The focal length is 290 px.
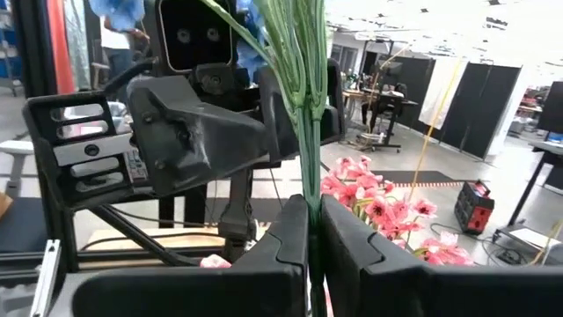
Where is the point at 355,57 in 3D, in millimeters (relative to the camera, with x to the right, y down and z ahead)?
(1325, -1914, 5307)

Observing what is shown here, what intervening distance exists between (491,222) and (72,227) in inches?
141.91

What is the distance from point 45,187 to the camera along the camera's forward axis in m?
0.532

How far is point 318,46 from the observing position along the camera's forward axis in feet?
0.318

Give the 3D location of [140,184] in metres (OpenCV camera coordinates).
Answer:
(-0.079, 0.013, 0.155)

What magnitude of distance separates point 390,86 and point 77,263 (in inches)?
192.00

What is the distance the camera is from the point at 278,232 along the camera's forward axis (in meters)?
0.074

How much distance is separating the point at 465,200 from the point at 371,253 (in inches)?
133.79

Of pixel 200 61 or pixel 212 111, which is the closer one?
pixel 212 111

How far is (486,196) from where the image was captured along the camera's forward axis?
263.3 cm

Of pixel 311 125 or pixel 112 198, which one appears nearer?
pixel 311 125

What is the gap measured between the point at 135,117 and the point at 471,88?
6.242 m

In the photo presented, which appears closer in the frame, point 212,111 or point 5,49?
point 212,111

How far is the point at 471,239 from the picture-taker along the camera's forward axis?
2.663 meters

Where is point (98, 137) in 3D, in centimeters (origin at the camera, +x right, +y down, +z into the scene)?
(-9.7, -1.2, 14.7)

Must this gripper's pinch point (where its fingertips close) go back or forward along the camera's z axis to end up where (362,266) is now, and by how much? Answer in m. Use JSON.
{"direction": "back", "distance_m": 0.050}

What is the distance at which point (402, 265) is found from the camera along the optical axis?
0.188ft

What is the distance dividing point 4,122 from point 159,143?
15.169 ft

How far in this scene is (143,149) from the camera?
0.455ft

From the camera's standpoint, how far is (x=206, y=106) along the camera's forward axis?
13.4 cm

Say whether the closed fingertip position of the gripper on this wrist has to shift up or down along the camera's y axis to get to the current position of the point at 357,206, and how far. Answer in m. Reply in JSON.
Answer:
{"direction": "down", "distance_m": 0.040}

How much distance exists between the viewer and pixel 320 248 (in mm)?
95

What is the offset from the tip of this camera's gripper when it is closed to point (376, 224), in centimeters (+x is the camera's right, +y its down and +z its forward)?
(9.7, 5.6, 22.5)

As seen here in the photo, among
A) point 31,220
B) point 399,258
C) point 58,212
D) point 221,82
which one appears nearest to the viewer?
point 399,258

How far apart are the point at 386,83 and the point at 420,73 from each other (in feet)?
2.365

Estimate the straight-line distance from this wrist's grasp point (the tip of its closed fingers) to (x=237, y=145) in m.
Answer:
0.042

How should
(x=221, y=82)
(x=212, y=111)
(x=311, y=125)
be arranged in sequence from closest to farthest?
(x=311, y=125)
(x=212, y=111)
(x=221, y=82)
